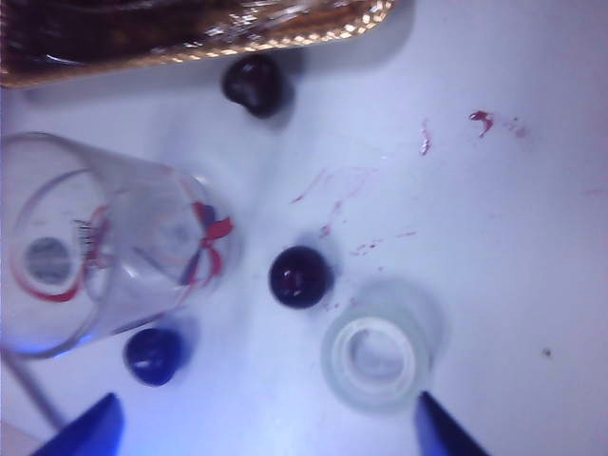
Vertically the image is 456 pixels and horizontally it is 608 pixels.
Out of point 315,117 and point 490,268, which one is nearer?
point 490,268

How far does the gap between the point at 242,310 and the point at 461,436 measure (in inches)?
6.12

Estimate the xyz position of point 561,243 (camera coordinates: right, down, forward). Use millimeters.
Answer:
(104, 7, 179)

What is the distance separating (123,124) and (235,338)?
0.14 metres

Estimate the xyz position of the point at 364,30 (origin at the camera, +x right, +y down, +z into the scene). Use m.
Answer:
(0.023, -0.084, 0.185)

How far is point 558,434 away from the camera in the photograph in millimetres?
178

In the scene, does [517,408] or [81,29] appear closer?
[517,408]

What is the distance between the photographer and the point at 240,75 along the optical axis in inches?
7.91

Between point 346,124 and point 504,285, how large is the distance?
102 millimetres

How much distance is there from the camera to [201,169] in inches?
9.21

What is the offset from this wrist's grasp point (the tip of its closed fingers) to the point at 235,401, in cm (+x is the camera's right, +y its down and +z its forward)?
(-3.0, 5.4, 13.0)

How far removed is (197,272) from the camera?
0.620 feet

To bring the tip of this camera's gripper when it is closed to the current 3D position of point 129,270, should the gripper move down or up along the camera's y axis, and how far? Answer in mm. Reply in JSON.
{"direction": "up", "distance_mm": 22}

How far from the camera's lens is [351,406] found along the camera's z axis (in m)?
0.21

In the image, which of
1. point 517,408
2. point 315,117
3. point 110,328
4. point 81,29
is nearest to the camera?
point 110,328

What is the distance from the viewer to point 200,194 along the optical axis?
0.20 m

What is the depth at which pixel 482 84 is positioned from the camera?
190mm

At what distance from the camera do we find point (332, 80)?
0.21 meters

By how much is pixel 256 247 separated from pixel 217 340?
5.4cm

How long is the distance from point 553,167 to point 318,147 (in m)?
0.10

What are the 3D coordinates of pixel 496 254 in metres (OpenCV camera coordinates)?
(0.080, 0.012, 0.187)

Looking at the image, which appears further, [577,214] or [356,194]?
[356,194]

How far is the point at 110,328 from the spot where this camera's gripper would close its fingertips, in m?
0.09

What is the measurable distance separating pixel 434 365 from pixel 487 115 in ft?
0.37

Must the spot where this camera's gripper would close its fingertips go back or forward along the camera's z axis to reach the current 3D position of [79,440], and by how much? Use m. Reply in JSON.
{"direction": "back", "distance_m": 0.019}

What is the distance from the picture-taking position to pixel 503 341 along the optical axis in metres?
0.18

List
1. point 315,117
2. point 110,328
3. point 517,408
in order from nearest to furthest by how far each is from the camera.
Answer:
point 110,328, point 517,408, point 315,117
